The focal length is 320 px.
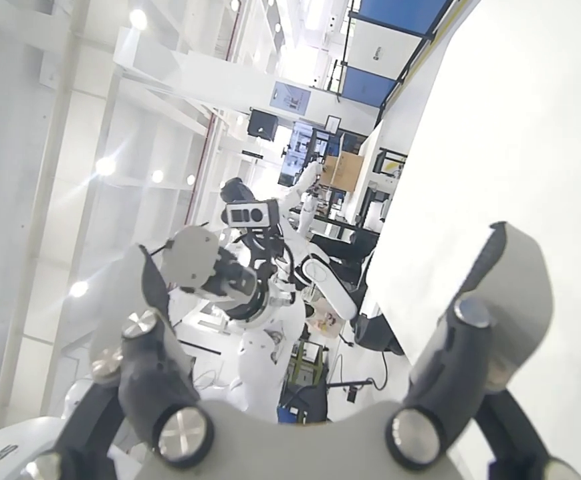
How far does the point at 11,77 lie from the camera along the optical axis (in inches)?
135.83

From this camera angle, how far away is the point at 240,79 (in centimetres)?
457.6

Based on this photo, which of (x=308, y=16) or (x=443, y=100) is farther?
(x=308, y=16)

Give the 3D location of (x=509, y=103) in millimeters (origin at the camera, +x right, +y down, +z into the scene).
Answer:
(242, -150, 308)

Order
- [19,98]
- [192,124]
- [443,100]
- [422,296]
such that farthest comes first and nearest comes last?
1. [192,124]
2. [19,98]
3. [443,100]
4. [422,296]

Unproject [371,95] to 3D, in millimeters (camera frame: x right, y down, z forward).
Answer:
(1113, -1933, 3864)

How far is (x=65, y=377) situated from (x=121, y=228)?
2563 mm

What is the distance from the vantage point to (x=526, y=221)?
0.796 ft

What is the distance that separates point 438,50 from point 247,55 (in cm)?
522.6

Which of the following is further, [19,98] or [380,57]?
[19,98]

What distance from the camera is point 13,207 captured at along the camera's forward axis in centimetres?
391.6

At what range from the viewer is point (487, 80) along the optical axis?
0.367 metres

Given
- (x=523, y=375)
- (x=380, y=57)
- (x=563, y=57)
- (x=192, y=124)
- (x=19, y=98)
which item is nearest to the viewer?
(x=523, y=375)

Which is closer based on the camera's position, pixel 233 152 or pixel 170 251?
pixel 170 251

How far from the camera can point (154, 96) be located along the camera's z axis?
515.7cm

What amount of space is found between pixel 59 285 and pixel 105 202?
1376 mm

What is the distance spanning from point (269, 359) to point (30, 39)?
16.093 feet

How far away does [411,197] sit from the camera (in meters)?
0.571

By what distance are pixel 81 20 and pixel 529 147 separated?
5.517 metres

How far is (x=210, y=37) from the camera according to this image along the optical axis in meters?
5.746

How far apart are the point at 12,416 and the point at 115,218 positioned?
315.7 cm

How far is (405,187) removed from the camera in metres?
0.616

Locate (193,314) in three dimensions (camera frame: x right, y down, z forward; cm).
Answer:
(-196.0, 152.8, 651.9)
